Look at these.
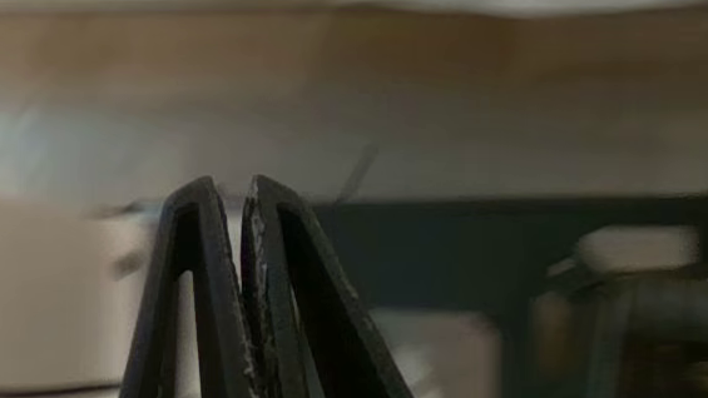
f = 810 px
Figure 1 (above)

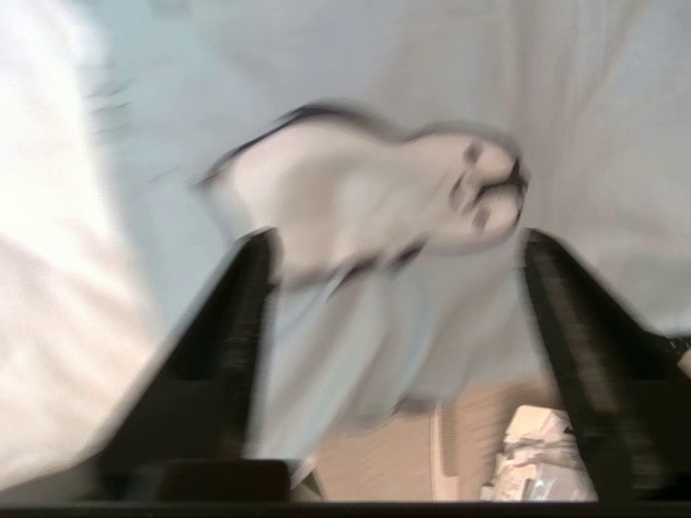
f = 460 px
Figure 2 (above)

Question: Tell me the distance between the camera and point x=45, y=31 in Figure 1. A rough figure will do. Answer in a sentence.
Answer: The camera is separated from point x=45, y=31 in Figure 1 by 1095 millimetres.

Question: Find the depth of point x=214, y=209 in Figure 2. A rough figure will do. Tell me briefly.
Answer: Point x=214, y=209 in Figure 2 sits 357 millimetres from the camera.

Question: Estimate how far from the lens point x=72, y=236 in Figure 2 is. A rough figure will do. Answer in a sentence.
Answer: From the lens, point x=72, y=236 in Figure 2 is about 374 millimetres away.

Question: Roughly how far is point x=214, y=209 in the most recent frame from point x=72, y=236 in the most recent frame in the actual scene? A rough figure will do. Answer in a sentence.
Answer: Point x=214, y=209 in the most recent frame and point x=72, y=236 in the most recent frame sit about 117 millimetres from each other.

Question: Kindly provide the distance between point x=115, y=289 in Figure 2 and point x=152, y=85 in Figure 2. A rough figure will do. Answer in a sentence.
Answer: A straight line from point x=115, y=289 in Figure 2 to point x=152, y=85 in Figure 2 would be 159 millimetres long.

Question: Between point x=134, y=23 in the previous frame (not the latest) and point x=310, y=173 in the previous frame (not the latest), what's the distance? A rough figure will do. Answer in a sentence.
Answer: In the real scene, point x=134, y=23 in the previous frame (not the latest) and point x=310, y=173 in the previous frame (not the latest) are separated by 322 millimetres, point to point.

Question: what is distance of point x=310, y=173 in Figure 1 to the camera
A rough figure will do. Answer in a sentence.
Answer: The camera is separated from point x=310, y=173 in Figure 1 by 956 millimetres.

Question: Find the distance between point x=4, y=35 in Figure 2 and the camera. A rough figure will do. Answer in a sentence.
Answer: The distance between the lens and point x=4, y=35 in Figure 2 is 378 millimetres.

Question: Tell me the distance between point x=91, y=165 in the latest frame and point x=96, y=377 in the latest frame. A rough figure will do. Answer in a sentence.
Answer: Going straight from point x=91, y=165 in the latest frame to point x=96, y=377 in the latest frame covers 167 millimetres.

